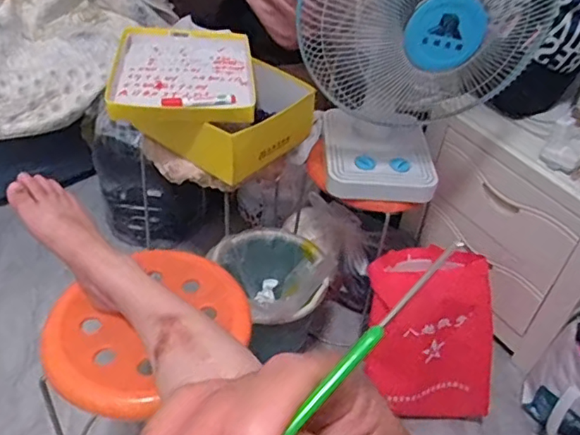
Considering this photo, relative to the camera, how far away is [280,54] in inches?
56.28

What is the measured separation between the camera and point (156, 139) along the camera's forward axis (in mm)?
1111

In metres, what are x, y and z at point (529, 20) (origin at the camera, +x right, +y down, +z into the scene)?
(0.471, -0.388, 1.021)

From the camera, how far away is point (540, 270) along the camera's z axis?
1160mm

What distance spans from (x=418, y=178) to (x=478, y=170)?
0.246m

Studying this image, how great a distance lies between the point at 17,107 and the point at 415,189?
1033 mm

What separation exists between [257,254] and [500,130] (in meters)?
0.632

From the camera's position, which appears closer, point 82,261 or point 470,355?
point 82,261

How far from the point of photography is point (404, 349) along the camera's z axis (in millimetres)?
1050

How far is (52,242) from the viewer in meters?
0.757

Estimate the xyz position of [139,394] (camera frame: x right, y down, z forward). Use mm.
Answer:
(-191, 226, 718)

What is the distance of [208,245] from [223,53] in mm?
596

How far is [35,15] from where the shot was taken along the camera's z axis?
1.646m

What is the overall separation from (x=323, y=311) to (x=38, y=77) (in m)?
0.971

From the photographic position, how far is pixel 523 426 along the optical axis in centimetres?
120.6

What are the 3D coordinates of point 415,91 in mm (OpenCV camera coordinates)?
(331, -331, 1394)

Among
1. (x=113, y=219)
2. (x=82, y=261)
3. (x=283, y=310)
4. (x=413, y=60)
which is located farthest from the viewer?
(x=113, y=219)

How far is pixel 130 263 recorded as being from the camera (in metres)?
0.748

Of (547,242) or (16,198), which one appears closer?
(16,198)

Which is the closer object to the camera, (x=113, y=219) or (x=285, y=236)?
(x=285, y=236)

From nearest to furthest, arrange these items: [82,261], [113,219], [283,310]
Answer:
[82,261] < [283,310] < [113,219]

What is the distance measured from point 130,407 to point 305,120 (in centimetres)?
66.3

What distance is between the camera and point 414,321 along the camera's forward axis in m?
1.025
